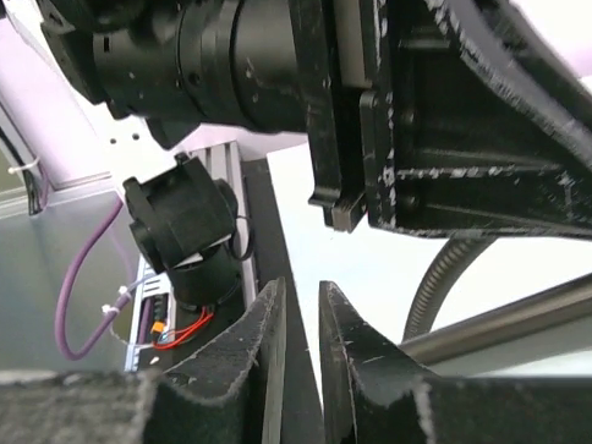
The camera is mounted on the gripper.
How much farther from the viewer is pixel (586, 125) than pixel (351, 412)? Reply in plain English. The range offset of pixel (586, 125) beyond pixel (351, 412) is 10.8 centimetres.
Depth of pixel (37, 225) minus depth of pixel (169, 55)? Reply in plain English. Pixel (37, 225) sits deeper in the scene than pixel (169, 55), by 47.3 centimetres.
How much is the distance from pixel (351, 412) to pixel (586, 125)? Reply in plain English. From pixel (351, 412) to pixel (586, 125) it is 14.8 centimetres.
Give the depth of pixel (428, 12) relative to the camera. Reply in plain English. Pixel (428, 12) sits 12.7 centimetres from the camera.
